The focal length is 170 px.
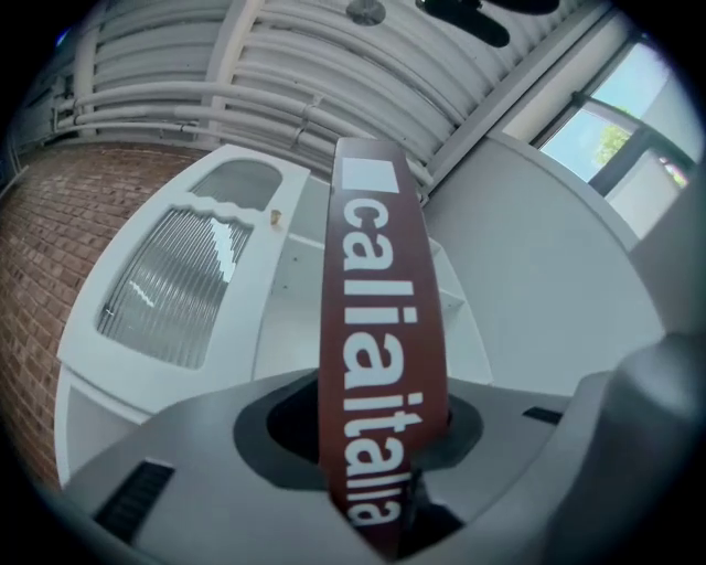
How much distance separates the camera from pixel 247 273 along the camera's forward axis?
0.216 m

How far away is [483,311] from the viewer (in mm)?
774

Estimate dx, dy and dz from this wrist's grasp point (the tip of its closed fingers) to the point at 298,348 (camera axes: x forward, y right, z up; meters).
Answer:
(0.325, -0.161, -0.130)

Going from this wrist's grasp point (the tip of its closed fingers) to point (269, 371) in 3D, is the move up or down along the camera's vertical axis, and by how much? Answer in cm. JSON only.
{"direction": "down", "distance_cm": 17.0}

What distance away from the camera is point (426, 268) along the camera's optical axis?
2.80 inches

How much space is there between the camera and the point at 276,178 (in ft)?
1.255

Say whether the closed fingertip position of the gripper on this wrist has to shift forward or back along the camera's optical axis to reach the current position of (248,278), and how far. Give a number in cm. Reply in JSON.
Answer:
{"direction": "forward", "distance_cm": 10.3}

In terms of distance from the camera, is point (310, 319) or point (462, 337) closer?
point (310, 319)

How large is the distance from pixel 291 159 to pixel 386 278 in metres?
1.254

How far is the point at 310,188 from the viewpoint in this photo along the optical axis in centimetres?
51.6

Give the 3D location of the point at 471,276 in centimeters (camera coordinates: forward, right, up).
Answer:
(88.0, 71.2, 3.8)

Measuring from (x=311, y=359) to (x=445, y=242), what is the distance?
1.143m

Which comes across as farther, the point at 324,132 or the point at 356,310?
the point at 324,132

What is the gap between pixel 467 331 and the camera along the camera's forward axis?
55.0 cm

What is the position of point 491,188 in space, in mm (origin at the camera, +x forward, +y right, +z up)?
(810, 896, 615)

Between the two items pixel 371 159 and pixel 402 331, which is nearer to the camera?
pixel 402 331

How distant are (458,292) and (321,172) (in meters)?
1.144

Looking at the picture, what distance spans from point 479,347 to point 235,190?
2.815ft

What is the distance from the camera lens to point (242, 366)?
15.4 centimetres

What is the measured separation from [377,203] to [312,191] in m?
0.547

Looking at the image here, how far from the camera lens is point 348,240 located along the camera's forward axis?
0.241ft

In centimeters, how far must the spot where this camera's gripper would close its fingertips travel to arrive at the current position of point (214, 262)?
24.8

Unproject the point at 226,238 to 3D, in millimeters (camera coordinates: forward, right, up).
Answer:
(232, -209, 72)

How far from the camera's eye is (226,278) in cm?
20.1

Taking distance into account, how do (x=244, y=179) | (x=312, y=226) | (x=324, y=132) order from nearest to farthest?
(x=244, y=179), (x=312, y=226), (x=324, y=132)

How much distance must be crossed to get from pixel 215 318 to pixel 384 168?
9.27 inches

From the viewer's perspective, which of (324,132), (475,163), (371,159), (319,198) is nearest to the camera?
(371,159)
